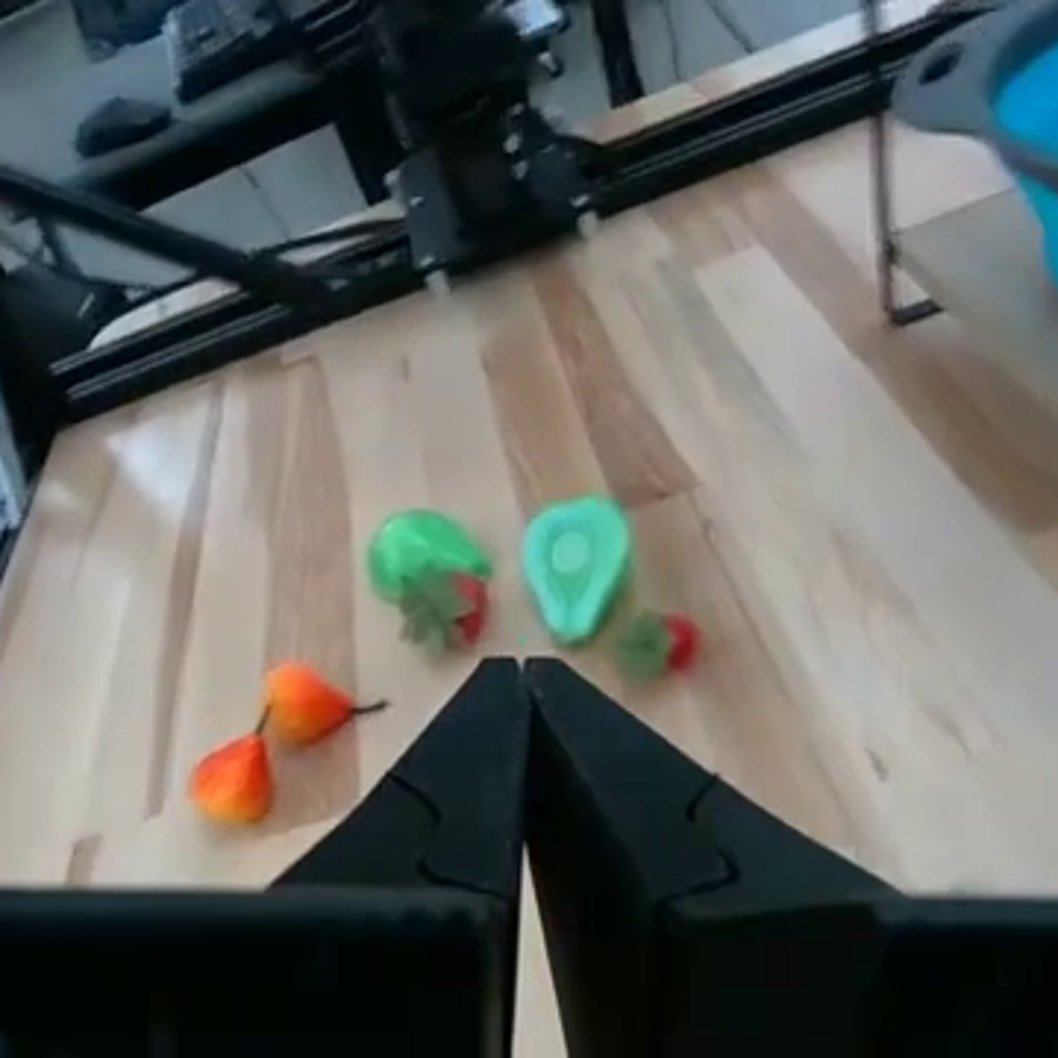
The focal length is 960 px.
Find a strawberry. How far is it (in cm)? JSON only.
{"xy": [656, 648], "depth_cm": 35.8}
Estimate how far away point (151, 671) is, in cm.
47.6
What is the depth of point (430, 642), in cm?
41.2
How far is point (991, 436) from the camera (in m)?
0.393
